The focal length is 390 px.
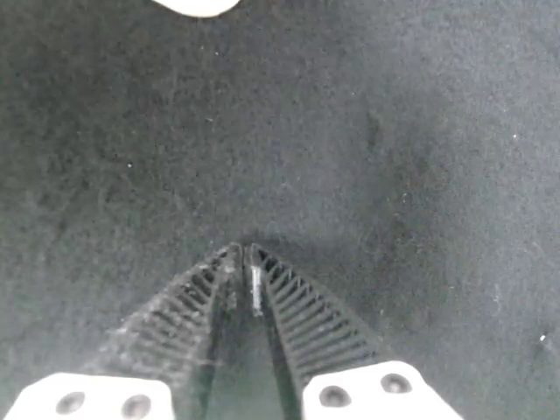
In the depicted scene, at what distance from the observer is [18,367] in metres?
0.112

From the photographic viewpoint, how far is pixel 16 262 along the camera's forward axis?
113 mm

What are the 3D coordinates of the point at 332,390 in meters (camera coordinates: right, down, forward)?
(0.008, 0.037, 0.081)

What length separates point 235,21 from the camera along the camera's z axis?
0.133 m

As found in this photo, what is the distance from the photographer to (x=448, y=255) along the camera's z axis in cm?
15.1

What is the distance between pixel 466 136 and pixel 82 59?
13.7 cm

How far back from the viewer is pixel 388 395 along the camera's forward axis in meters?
0.079

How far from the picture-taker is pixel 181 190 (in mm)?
126

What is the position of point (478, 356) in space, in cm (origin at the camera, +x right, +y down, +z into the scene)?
(7.0, 5.6, 15.2)

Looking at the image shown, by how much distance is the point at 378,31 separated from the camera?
0.147m

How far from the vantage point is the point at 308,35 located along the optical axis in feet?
0.458

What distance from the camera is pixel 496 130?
6.28 inches

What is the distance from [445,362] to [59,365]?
13.0 centimetres

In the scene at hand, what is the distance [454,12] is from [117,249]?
152 mm

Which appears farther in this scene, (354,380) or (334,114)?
(334,114)

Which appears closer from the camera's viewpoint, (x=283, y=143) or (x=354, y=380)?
(x=354, y=380)

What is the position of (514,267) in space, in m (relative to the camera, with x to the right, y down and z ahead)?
(0.088, 0.023, 0.159)

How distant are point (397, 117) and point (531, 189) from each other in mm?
66

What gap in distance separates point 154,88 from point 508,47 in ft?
0.462

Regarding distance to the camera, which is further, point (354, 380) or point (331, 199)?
point (331, 199)
